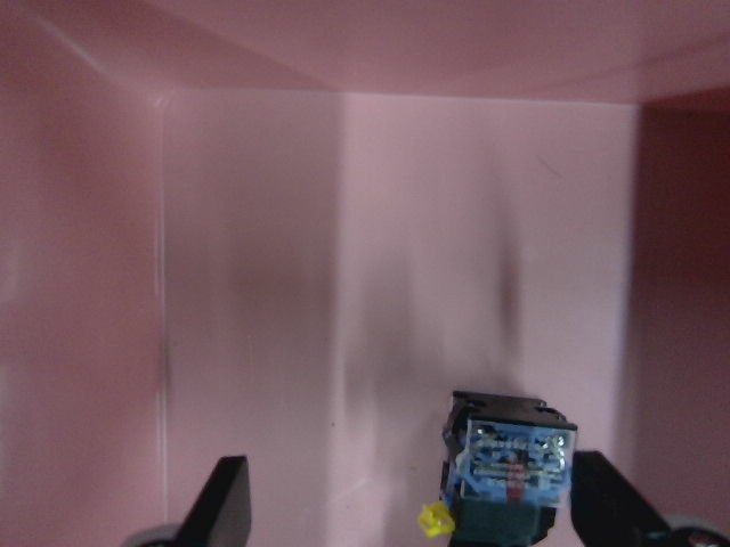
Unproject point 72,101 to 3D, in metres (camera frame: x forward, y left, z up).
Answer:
(0.129, 0.072, 0.042)

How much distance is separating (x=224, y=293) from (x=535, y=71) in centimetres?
11.8

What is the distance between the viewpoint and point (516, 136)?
174mm

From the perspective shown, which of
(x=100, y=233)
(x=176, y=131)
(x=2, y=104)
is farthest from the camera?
(x=176, y=131)

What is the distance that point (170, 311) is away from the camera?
17.7cm

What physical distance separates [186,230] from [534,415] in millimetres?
125

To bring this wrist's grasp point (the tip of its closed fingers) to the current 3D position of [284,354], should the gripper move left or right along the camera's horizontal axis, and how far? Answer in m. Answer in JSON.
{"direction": "left", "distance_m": 0.040}

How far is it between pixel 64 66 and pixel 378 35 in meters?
0.074

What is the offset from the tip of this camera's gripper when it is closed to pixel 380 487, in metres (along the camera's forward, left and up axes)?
(0.025, 0.007, -0.017)

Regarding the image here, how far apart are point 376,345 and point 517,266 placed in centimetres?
5.4

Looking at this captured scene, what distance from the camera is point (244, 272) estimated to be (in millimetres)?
177

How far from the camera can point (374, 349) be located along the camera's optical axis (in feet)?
0.592

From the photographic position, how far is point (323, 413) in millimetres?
182

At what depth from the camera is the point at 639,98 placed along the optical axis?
168 millimetres

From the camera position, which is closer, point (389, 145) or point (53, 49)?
point (53, 49)

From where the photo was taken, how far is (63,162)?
12.7cm

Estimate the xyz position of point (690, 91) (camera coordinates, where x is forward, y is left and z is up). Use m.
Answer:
(0.159, -0.098, 0.055)

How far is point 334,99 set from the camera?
6.77 inches

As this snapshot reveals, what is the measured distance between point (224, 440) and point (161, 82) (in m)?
0.119

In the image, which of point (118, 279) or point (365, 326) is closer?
point (118, 279)

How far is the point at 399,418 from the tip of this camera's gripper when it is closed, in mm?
24

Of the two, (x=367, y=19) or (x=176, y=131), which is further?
(x=176, y=131)

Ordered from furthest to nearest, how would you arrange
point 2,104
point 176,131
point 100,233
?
1. point 176,131
2. point 100,233
3. point 2,104

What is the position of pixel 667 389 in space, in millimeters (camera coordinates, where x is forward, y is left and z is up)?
(183, -104, -40)

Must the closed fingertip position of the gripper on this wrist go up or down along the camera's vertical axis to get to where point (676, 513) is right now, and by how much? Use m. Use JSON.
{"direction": "down", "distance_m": 0.027}

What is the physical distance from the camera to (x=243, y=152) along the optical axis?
172 millimetres

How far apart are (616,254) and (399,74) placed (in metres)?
0.093
